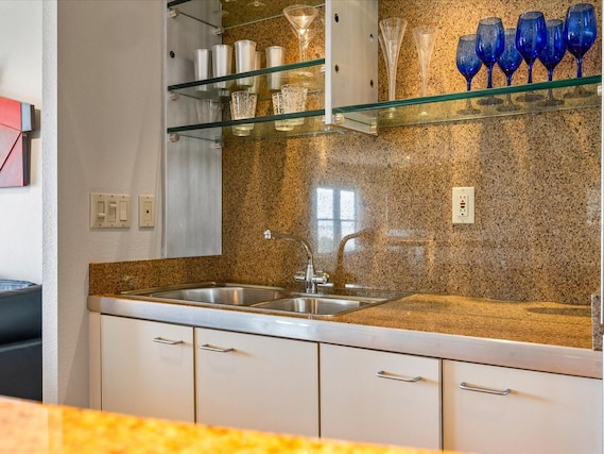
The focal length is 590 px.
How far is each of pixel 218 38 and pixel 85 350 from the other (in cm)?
140

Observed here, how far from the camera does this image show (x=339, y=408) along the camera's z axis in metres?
1.49

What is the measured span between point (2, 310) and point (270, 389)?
1289 millimetres

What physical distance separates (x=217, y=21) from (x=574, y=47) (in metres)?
1.50

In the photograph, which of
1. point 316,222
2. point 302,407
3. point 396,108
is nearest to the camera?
point 302,407

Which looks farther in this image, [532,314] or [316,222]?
[316,222]

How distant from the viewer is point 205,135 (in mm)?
2411

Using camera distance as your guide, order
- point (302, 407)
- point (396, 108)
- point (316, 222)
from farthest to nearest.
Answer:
point (316, 222) > point (396, 108) > point (302, 407)

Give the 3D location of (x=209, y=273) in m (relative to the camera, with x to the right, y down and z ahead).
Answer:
(-0.39, 0.20, 2.49)

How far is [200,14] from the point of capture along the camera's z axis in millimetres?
2450

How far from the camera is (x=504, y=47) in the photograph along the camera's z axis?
5.66 ft

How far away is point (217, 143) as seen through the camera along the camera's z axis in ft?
8.26

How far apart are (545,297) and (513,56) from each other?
73 cm

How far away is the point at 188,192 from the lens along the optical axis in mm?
2399

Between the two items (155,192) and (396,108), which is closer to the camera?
(396,108)

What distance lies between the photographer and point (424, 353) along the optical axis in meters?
1.37

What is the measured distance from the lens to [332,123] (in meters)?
1.87

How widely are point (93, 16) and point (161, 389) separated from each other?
129cm

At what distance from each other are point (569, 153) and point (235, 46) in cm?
126

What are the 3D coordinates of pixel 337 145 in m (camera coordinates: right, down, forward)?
(0.13, -0.31, 2.22)

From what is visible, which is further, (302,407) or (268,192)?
(268,192)

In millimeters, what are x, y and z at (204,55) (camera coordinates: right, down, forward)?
(-389, -680, 2337)

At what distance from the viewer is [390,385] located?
4.66 ft
